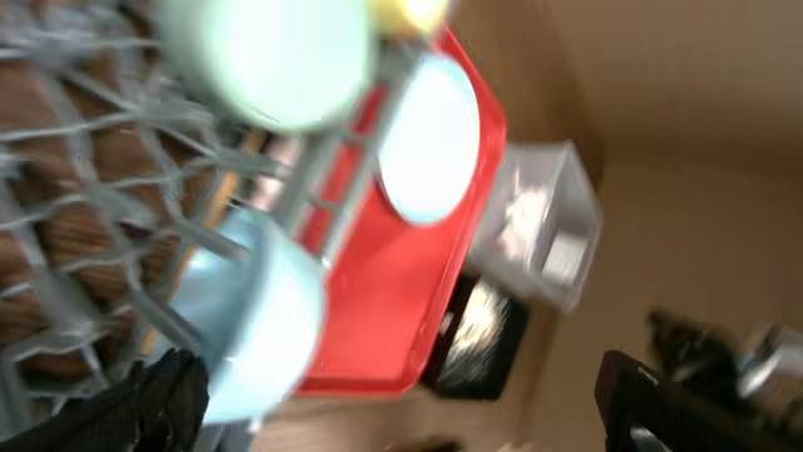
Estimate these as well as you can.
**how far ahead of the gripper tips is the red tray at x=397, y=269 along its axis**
about 338 millimeters

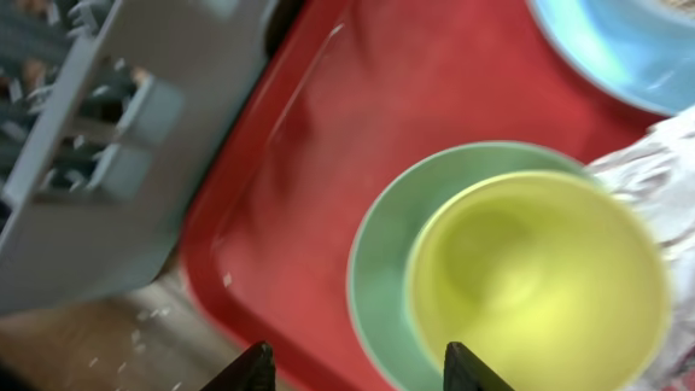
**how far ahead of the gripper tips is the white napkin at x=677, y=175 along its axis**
about 90 millimeters

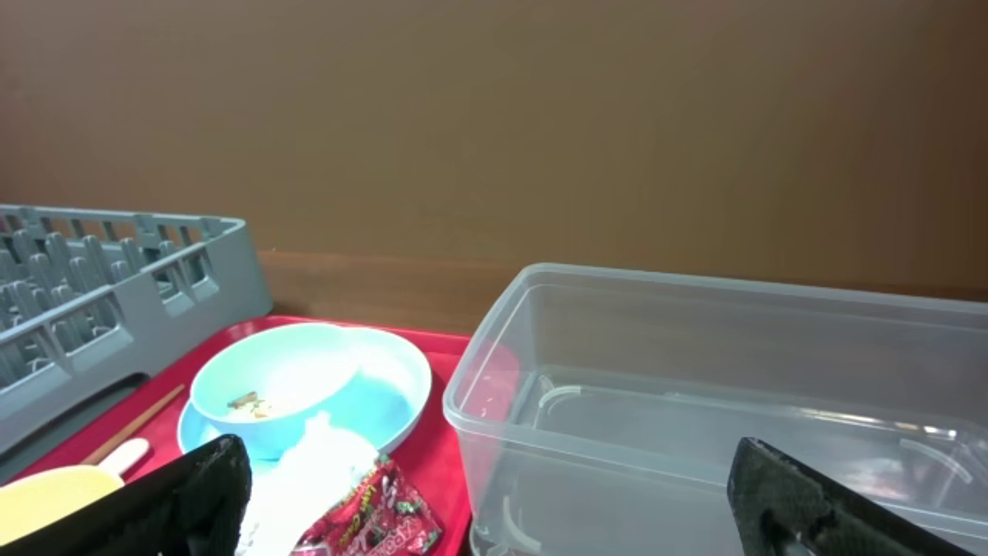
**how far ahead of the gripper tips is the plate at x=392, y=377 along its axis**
about 265 millimeters

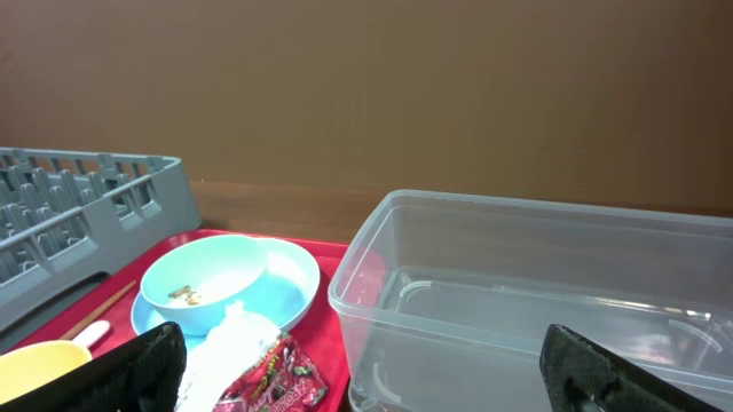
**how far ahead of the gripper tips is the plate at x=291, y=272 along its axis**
about 270 millimeters

